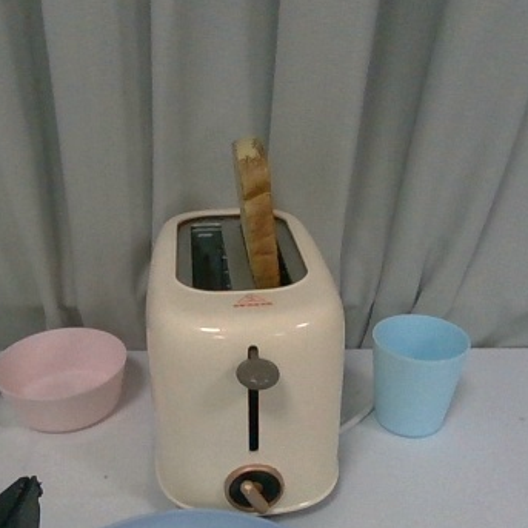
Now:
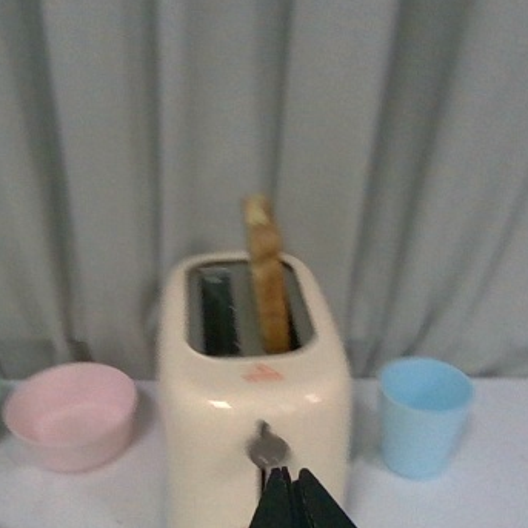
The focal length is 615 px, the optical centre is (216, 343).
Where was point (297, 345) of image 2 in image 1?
[289, 282]
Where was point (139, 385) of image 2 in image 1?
[130, 352]
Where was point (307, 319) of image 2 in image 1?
[299, 261]
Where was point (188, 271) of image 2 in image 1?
[179, 223]
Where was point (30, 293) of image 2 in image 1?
[20, 255]
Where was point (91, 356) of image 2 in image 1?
[82, 322]
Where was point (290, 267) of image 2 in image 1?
[282, 220]
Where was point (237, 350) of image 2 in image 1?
[228, 288]
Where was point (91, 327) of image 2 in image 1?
[82, 293]
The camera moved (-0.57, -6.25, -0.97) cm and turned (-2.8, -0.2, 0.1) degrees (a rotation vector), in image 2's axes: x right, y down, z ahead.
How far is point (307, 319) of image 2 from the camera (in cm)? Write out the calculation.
Same point in image 1: (299, 261)
Lens distortion: small
With the camera's turn undone = (299, 261) rotated by (2.8, 0.2, -0.1) degrees = (302, 230)
Parallax in y = 230 - 319 = -89 px
Pixels from centre = 230 - 343 = -113 px
Depth = (focal length * move down - pixels from centre * move ahead) / parallax = (615 * (-6.25) - (-113) * (-0.97)) / (-89) = (-3843.75 - 109.61) / (-89) = -3953.36 / (-89) = 44.4 cm
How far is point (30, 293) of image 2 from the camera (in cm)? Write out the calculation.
Same point in image 1: (20, 255)
Lens distortion: small
With the camera's turn undone = (20, 255) rotated by (2.8, 0.2, -0.1) degrees = (21, 225)
Parallax in y = 225 - 293 = -68 px
Pixels from centre = 225 - 343 = -118 px
Depth = (focal length * move down - pixels from centre * move ahead) / parallax = (615 * (-6.25) - (-118) * (-0.97)) / (-68) = (-3843.75 - 114.46) / (-68) = -3958.21 / (-68) = 58.2 cm
